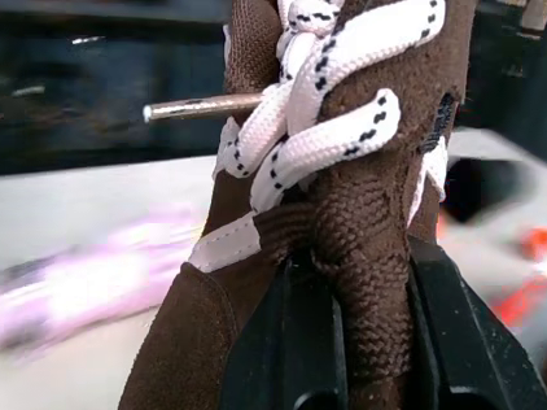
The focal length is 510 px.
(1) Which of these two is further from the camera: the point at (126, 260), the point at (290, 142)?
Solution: point at (126, 260)
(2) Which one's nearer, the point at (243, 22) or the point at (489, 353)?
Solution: point at (489, 353)
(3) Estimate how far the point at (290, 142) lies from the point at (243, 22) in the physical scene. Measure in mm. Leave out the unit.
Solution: 41
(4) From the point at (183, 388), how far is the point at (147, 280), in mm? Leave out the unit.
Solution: 253
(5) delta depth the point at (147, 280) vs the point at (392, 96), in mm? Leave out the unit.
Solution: 272
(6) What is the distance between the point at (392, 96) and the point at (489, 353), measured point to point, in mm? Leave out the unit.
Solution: 36
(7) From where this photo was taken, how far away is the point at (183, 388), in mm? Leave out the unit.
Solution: 97
